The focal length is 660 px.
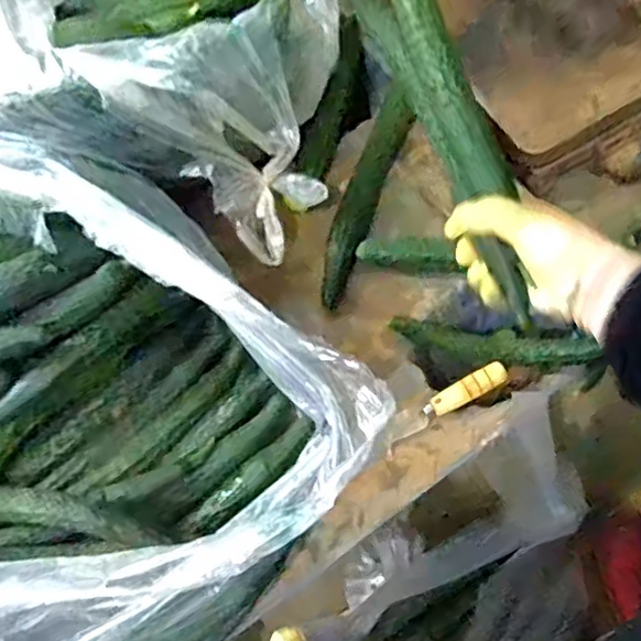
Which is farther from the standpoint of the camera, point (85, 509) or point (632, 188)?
point (632, 188)

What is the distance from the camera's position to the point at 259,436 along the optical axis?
2.058ft

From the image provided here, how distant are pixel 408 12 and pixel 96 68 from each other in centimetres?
31.6

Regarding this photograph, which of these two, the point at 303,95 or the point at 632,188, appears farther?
the point at 632,188

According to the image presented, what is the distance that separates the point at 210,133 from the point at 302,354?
11.91 inches

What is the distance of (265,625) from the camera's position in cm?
75.3

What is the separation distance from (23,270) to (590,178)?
0.803 m

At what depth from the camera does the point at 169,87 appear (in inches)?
27.05

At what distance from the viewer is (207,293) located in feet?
1.778

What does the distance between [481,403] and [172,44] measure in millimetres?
449

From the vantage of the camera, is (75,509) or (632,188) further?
(632,188)

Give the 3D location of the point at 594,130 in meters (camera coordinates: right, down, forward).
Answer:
(0.388, -0.251, 0.947)

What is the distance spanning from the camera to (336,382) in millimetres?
511

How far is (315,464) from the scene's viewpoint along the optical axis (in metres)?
0.507

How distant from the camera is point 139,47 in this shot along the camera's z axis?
0.685 meters

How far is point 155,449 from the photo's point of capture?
64.2 centimetres

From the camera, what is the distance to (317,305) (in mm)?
762

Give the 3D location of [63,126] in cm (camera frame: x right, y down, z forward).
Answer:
(-23.9, -17.3, 71.6)

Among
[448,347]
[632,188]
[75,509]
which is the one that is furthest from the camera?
[632,188]

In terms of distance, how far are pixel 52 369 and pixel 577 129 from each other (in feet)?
2.437

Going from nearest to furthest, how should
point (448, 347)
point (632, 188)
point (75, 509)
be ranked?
point (75, 509), point (448, 347), point (632, 188)

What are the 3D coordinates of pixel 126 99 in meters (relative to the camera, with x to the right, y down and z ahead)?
(-0.175, -0.195, 0.699)

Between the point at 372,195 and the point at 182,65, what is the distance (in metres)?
0.237
